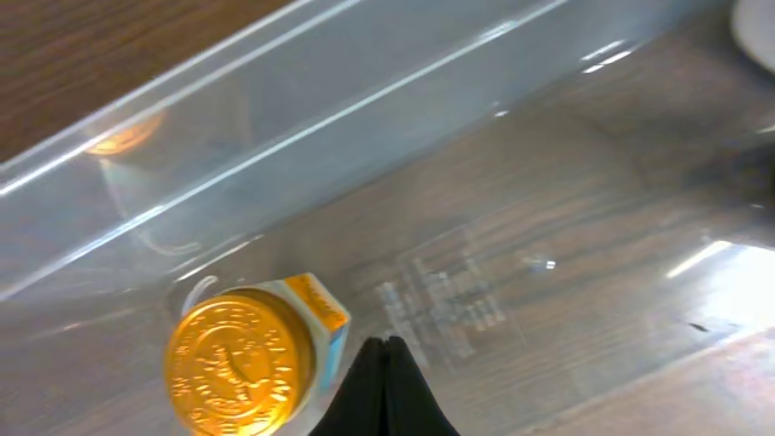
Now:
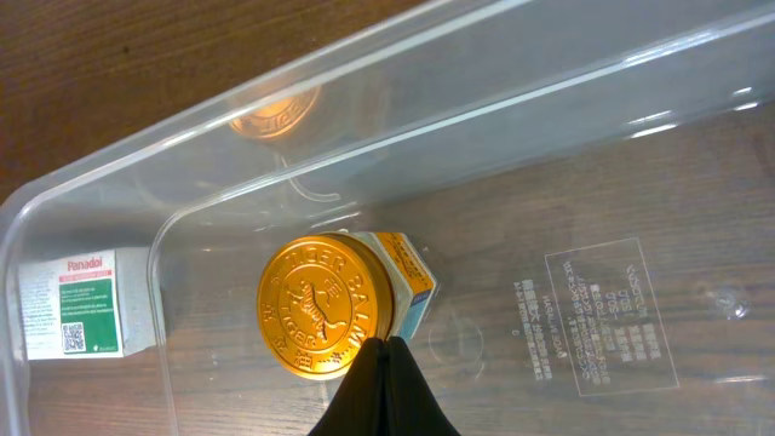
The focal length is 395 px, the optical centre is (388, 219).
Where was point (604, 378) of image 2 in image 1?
[469, 350]
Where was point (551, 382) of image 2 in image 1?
[429, 367]
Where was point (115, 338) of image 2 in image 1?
out of view
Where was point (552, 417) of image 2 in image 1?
hidden
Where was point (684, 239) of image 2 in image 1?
[497, 217]
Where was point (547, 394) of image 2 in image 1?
hidden
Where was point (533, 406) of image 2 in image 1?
hidden
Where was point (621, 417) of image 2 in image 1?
[490, 379]
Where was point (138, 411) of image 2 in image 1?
out of view
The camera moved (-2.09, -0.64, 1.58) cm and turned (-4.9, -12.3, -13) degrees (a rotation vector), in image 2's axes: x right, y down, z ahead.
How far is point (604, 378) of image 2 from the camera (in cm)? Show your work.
In image 1: (469, 350)
Lens distortion: small
With the camera's turn undone = (469, 350) rotated by (4.9, 12.3, 13) degrees = (529, 345)
Shift in x = 529 - 604 = -75 px
Pixels from centre = 529 - 388 = 141 px
Depth = (focal length * move right - pixels from centre * move ahead) / shift = (395 * (-2.09) - 141 * 1.58) / (-75) = (-825.55 - 222.78) / (-75) = -1048.33 / (-75) = 14.0 cm
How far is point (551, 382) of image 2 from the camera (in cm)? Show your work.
In image 1: (429, 367)
Lens distortion: small
With the camera's turn undone = (429, 367) rotated by (4.9, 12.3, 13) degrees = (483, 349)
Shift in x = 483 - 551 = -68 px
Pixels from centre = 483 - 388 = 95 px
Depth = (focal length * move right - pixels from centre * move ahead) / shift = (395 * (-2.09) - 95 * 1.58) / (-68) = (-825.55 - 150.1) / (-68) = -975.65 / (-68) = 14.3 cm
